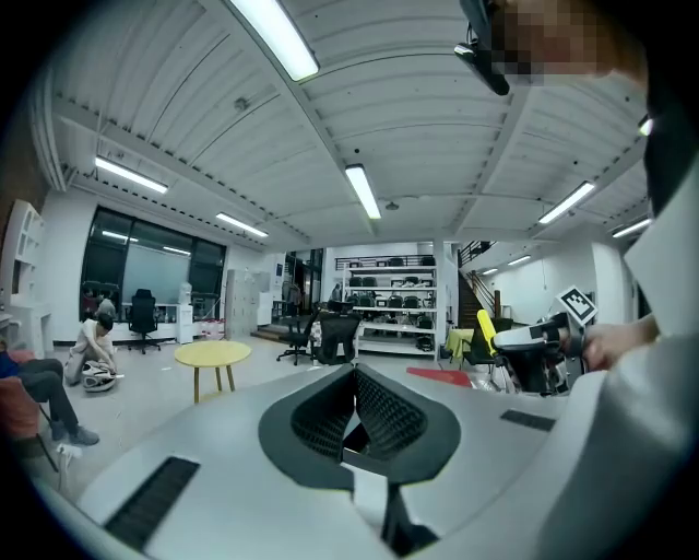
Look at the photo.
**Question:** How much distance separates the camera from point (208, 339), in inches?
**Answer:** 119.5

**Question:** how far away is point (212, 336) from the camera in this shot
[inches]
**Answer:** 123.0

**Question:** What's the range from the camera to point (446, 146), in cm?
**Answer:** 144.6

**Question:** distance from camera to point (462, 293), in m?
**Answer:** 5.381

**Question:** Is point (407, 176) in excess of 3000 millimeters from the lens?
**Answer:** Nope.

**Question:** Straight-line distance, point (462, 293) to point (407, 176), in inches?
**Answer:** 197.2

